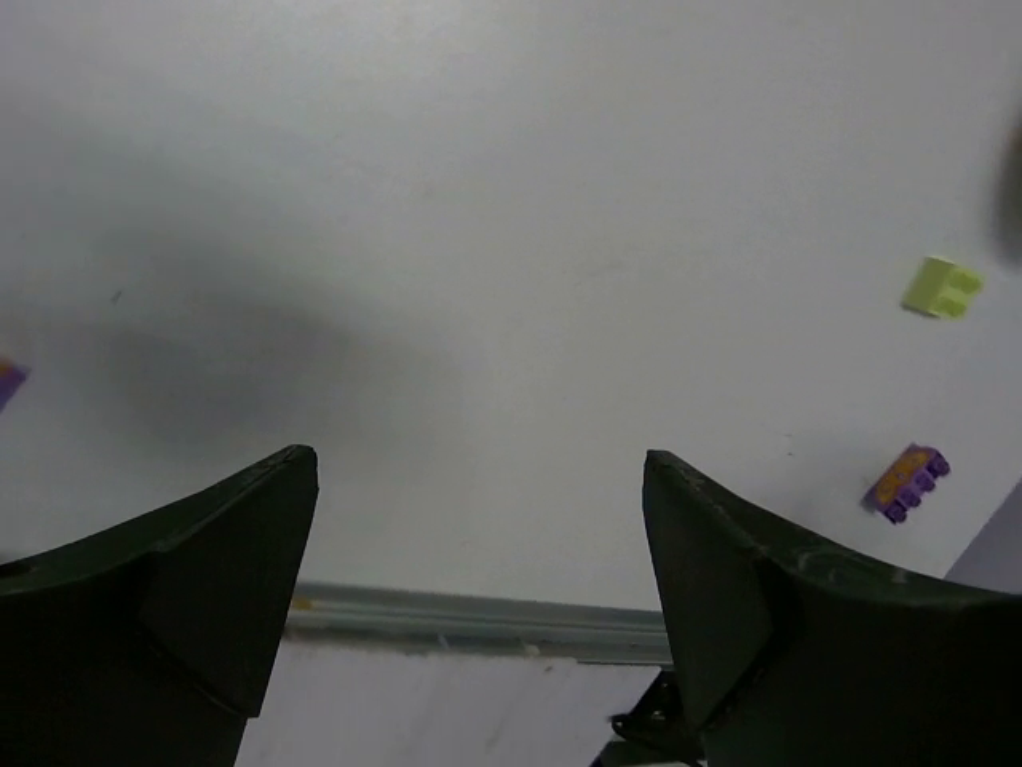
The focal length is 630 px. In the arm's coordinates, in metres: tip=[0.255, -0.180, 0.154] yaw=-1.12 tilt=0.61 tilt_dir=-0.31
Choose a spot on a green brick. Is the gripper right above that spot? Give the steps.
Green brick: at (942, 291)
Going straight down, the gripper lands at: (344, 297)
Gap right in the picture ≈ 0.359 m
Gap up in the picture ≈ -0.035 m
Picture right, in the arm's axes = (cos(yaw), sin(yaw)) = (cos(-1.12), sin(-1.12)) = (0.436, -0.900)
Picture up, in the arm's axes = (-sin(yaw), cos(yaw)) = (0.900, 0.436)
Move = gap right * picture right + gap up * picture up = 0.359 * (0.436, -0.900) + (-0.035) * (0.900, 0.436) = (0.125, -0.338) m
Target = tip + move = (0.255, -0.180) + (0.125, -0.338) = (0.380, -0.518) m
Distance to move = sqrt(0.125^2 + (-0.338)^2) = 0.360 m
Lined up (within 0.02 m)? 0.360 >= 0.02, so no
